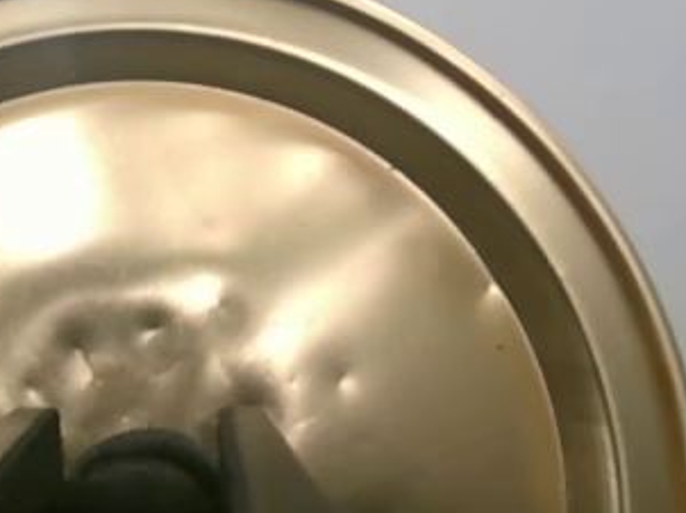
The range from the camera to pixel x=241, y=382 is 0.14 m.
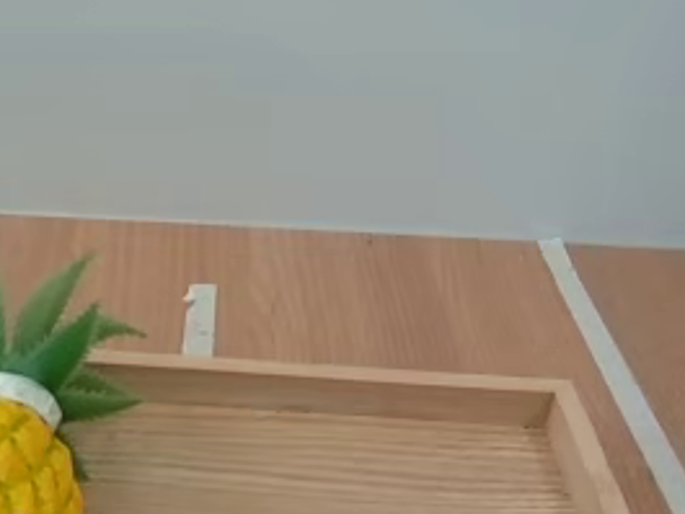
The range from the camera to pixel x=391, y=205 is 0.49 m.
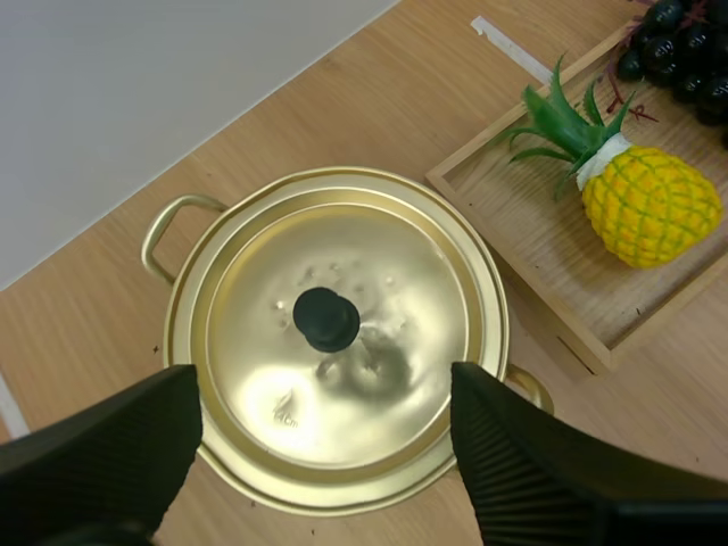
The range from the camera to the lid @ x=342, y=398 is 0.21 m.
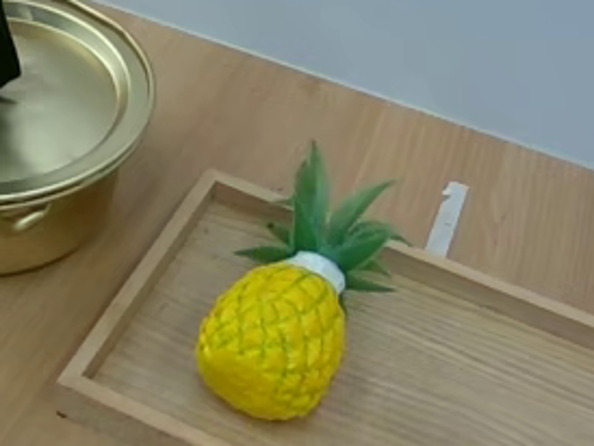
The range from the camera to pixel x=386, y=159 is 0.53 m.
